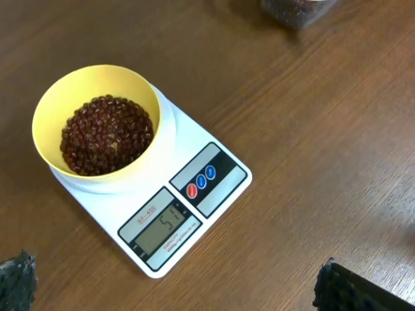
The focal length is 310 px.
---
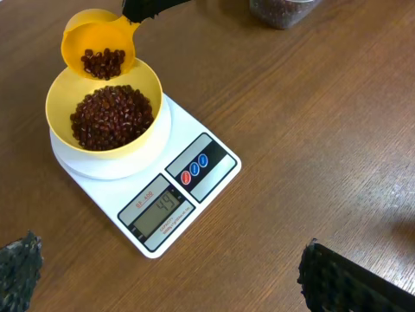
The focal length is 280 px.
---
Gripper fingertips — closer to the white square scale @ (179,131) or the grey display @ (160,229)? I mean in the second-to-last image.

That's the grey display.

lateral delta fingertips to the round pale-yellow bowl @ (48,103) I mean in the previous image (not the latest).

Probably 12.8 centimetres left.

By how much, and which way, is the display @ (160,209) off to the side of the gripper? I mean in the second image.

Roughly 1.6 centimetres left.

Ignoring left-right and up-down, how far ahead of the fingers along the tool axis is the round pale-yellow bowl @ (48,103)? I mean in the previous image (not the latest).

Looks like 22.2 centimetres.

